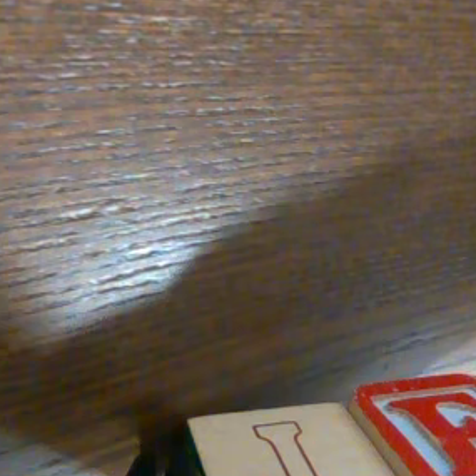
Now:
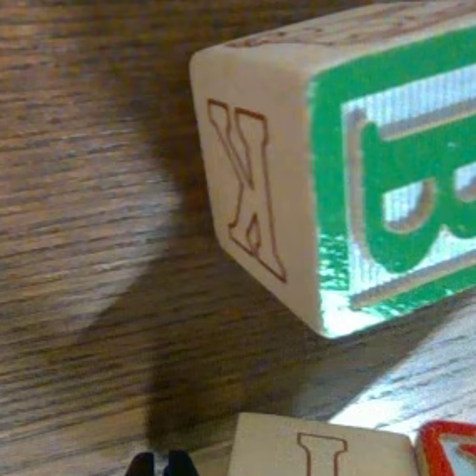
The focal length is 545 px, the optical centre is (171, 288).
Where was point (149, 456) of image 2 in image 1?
on the gripper
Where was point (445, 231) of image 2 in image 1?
out of view
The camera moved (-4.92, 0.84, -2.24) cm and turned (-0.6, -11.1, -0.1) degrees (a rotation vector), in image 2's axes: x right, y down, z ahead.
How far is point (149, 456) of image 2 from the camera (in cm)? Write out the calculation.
Match in image 1: it moves with the camera, so can't triangulate
Estimated depth ≈ 9.1 cm
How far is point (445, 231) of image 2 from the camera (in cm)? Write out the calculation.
Match in image 1: out of view, so can't triangulate
Estimated depth ≈ 5.9 cm
